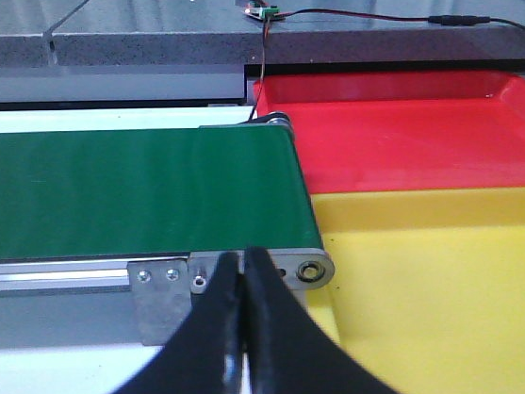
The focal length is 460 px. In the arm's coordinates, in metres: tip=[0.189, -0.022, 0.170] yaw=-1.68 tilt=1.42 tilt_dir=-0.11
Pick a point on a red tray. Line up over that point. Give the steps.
Red tray: at (396, 130)
Going straight down, the gripper lands: below the picture
Gap right in the picture ~ 0.171 m
Gap up in the picture ~ 0.390 m
Picture right, in the arm's axes = (cos(yaw), sin(yaw)) = (cos(-1.68), sin(-1.68)) = (-0.109, -0.994)
Picture up, in the arm's axes = (-sin(yaw), cos(yaw)) = (0.994, -0.109)
Move = gap right * picture right + gap up * picture up = 0.171 * (-0.109, -0.994) + 0.390 * (0.994, -0.109) = (0.369, -0.212) m
Goal = tip + move = (0.189, -0.022) + (0.369, -0.212) = (0.558, -0.234) m
Length of the move = sqrt(0.369**2 + (-0.212)**2) = 0.426 m
Lined up already (within 0.02 m)? 0.426 >= 0.02, so no
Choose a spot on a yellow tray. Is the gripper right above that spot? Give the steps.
Yellow tray: at (432, 300)
Going straight down, the gripper lands: below the picture
Gap right in the picture ~ 0.124 m
Gap up in the picture ~ 0.142 m
Picture right, in the arm's axes = (cos(yaw), sin(yaw)) = (cos(-1.68), sin(-1.68)) = (-0.109, -0.994)
Picture up, in the arm's axes = (-sin(yaw), cos(yaw)) = (0.994, -0.109)
Move = gap right * picture right + gap up * picture up = 0.124 * (-0.109, -0.994) + 0.142 * (0.994, -0.109) = (0.128, -0.139) m
Goal = tip + move = (0.189, -0.022) + (0.128, -0.139) = (0.317, -0.161) m
Length of the move = sqrt(0.128**2 + (-0.139)**2) = 0.189 m
Lined up (within 0.02 m)? 0.189 >= 0.02, so no
